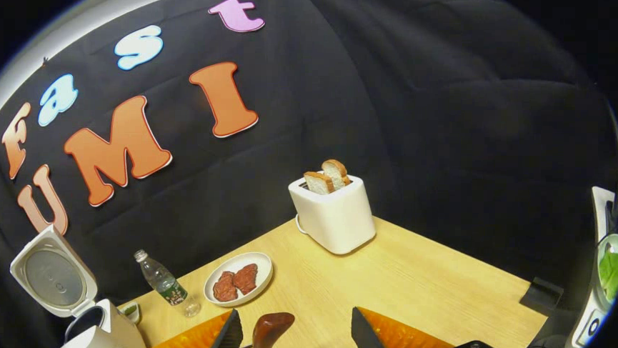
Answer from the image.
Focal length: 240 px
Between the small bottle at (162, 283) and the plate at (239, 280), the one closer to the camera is the small bottle.
